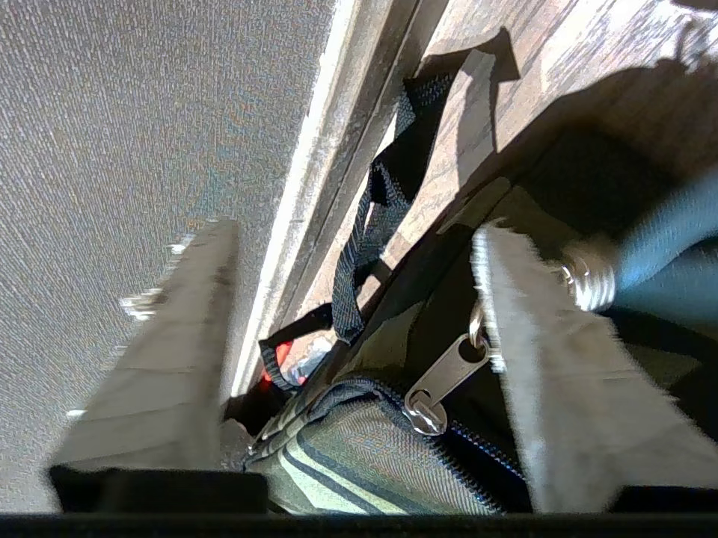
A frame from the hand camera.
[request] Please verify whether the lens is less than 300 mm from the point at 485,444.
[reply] Yep.
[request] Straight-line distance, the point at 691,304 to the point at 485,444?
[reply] The distance is about 102 mm.
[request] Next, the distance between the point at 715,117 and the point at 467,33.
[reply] It's about 114 mm.
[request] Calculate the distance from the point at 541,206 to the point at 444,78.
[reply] Looks like 89 mm.
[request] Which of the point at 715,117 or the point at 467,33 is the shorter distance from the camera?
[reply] Looks like the point at 715,117.
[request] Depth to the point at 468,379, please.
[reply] Around 152 mm.
